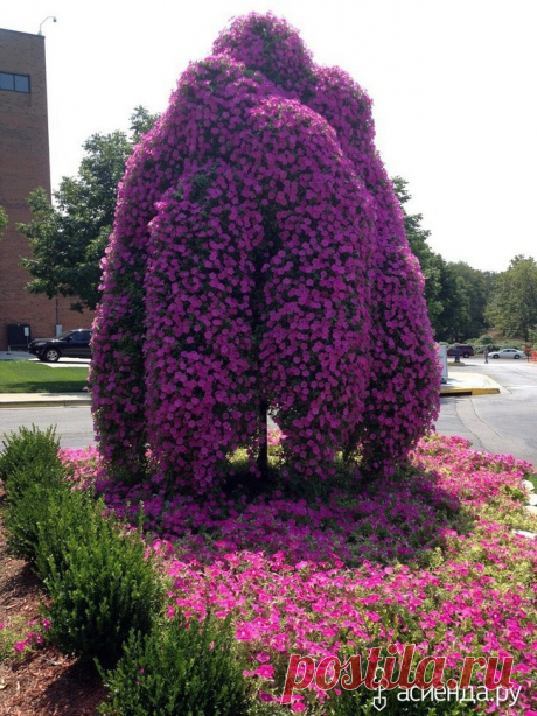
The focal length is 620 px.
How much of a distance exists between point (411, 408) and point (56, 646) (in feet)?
11.6

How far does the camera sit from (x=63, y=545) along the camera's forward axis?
3.43 m

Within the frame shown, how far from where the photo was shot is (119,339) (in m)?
5.29

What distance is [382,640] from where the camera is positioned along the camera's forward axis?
9.06 ft

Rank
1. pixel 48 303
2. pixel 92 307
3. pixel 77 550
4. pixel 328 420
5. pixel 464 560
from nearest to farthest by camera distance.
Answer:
pixel 77 550 → pixel 464 560 → pixel 328 420 → pixel 92 307 → pixel 48 303

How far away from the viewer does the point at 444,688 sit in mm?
2254

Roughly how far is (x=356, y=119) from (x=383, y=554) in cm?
398

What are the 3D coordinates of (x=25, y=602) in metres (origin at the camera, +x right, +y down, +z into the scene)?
(-1.43, 1.43, 3.64)

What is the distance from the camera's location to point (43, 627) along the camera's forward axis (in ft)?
9.95

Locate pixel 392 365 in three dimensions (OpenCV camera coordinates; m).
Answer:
(1.10, 0.07, 5.48)

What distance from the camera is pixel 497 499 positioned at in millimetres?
5691

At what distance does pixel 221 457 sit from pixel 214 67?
11.0 ft

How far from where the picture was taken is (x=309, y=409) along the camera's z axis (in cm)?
489

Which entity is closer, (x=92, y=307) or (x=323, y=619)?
(x=323, y=619)

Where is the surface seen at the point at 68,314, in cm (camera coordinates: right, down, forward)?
(-1212, -265, 3762)

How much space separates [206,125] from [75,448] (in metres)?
5.29

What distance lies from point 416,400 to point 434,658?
10.5 ft

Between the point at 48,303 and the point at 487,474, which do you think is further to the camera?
the point at 48,303

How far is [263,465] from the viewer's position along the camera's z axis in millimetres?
5895

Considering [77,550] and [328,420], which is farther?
[328,420]

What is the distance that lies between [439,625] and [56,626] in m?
1.89

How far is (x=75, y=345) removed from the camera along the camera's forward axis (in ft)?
97.0

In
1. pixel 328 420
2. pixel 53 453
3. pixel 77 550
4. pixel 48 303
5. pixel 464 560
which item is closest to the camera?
pixel 77 550
